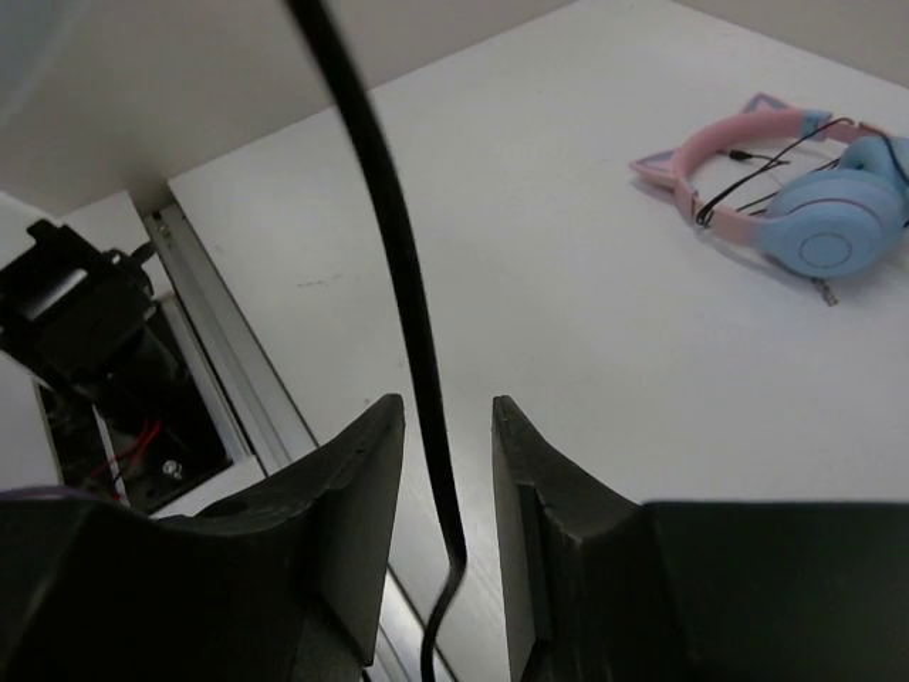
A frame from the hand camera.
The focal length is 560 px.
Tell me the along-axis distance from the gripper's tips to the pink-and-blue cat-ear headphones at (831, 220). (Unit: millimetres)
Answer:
234 mm.
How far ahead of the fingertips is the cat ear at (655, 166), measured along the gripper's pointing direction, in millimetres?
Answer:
369 mm.
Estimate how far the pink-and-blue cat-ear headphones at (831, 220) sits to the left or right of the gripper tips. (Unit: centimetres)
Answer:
Right: 26.2 cm.
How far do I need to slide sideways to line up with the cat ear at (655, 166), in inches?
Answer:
Right: 7.0 in.
